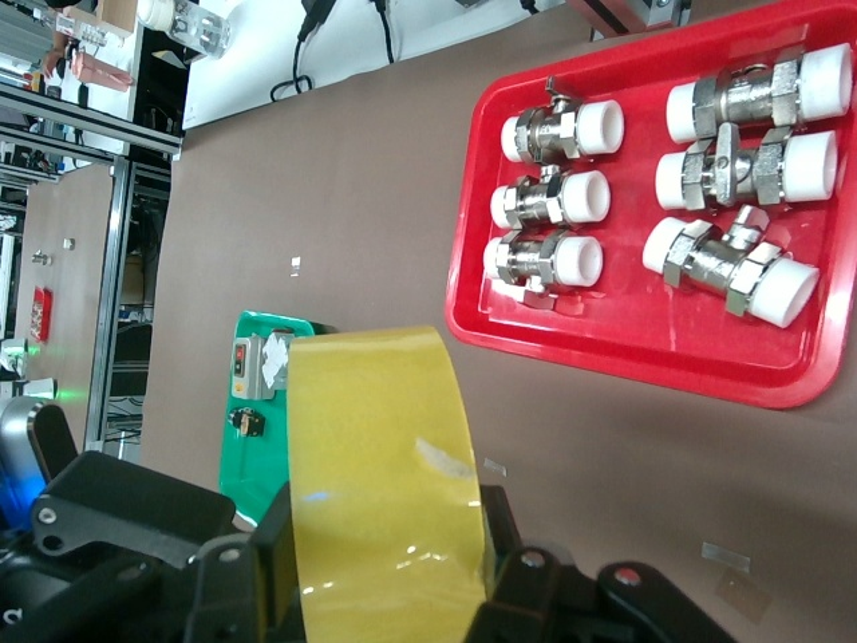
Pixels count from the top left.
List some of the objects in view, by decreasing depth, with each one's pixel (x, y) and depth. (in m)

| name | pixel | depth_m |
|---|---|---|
| small red tray | [43, 299] | 2.599 |
| green plastic tray | [252, 472] | 0.856 |
| metal valve with white caps | [556, 198] | 0.426 |
| metal valve with white caps | [569, 127] | 0.424 |
| metal valve with white caps | [564, 257] | 0.421 |
| red plastic tray | [632, 324] | 0.418 |
| metal valve with white caps | [755, 277] | 0.319 |
| metal valve with white caps | [785, 166] | 0.312 |
| metal valve with white caps | [813, 86] | 0.306 |

